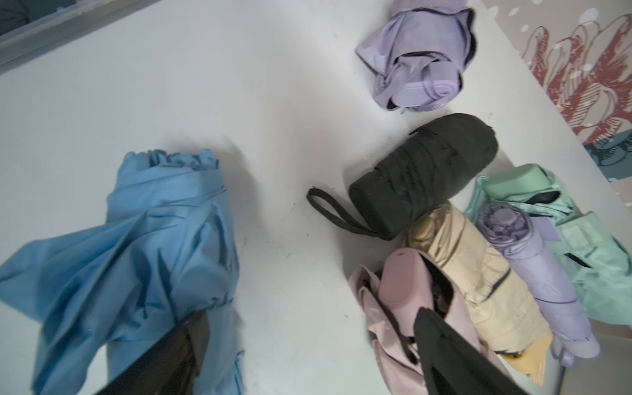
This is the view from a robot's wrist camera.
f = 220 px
<question>Operator question: how far should I jog the arm left/right and up/down to center on the blue stray @ 143,256? (in centimeters)</question>
<answer>7.2 cm left and 2.3 cm up</answer>
<question>How far past the fingertips, in the pointing direction, is the blue stray @ 143,256? (in centimeters)</question>
<answer>Around 1.1 cm</answer>
